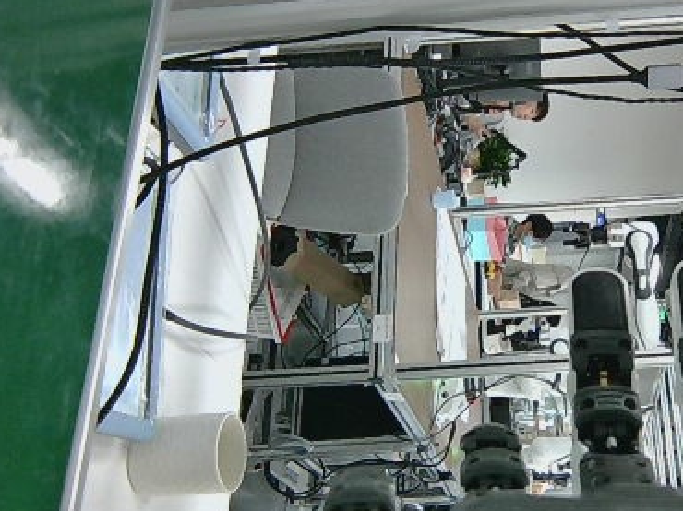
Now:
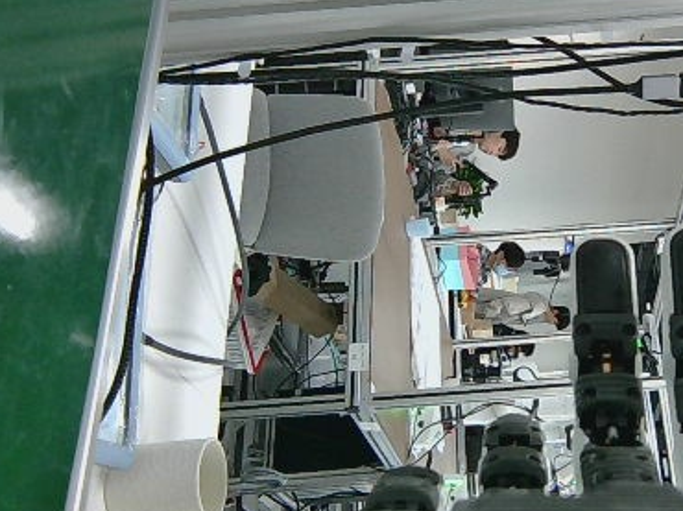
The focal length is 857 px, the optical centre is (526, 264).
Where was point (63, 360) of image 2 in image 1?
[58, 361]
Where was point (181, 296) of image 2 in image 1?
[203, 271]
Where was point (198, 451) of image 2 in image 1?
[217, 425]
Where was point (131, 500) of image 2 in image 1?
[153, 471]
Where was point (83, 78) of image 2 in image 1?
[80, 83]
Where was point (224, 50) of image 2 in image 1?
[233, 39]
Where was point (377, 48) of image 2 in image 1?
[384, 37]
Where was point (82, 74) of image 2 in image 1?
[78, 80]
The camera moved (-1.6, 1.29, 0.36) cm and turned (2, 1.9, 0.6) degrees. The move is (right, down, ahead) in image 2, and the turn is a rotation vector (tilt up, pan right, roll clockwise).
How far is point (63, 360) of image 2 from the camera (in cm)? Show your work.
In image 1: (58, 361)
Lens distortion: small
With the camera's turn undone = (58, 361) rotated by (-2, -1.9, -0.6) degrees = (19, 399)
Disparity in x = 19 - 63 = -44 px
Pixels from centre = 19 - 526 = -507 px
Depth = (focal length * move right - pixels from centre * move ahead) / disparity = (857 * (-1.6) - (-507) * 0.36) / (-44) = (-1371.2 - (-182.52)) / (-44) = -1188.68 / (-44) = 27.0 cm
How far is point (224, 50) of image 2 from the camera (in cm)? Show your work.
In image 1: (233, 39)
Lens distortion: small
With the camera's turn undone = (233, 39) rotated by (-2, -1.9, -0.6) degrees = (201, 71)
Disparity in x = 201 - 224 = -23 px
Pixels from centre = 201 - 526 = -325 px
Depth = (focal length * move right - pixels from centre * move ahead) / disparity = (857 * (-1.6) - (-325) * 0.36) / (-23) = (-1371.2 - (-117)) / (-23) = -1254.2 / (-23) = 54.5 cm
